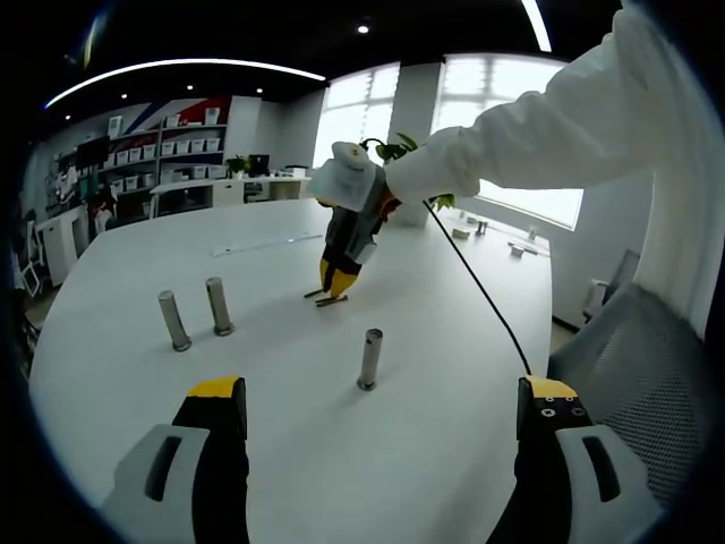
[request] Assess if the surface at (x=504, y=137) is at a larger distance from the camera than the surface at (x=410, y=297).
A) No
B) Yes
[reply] A) No
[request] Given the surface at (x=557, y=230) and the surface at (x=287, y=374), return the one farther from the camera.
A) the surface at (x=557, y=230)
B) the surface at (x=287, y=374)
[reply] A) the surface at (x=557, y=230)
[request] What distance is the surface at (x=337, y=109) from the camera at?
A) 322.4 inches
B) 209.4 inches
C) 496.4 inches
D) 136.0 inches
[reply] D) 136.0 inches
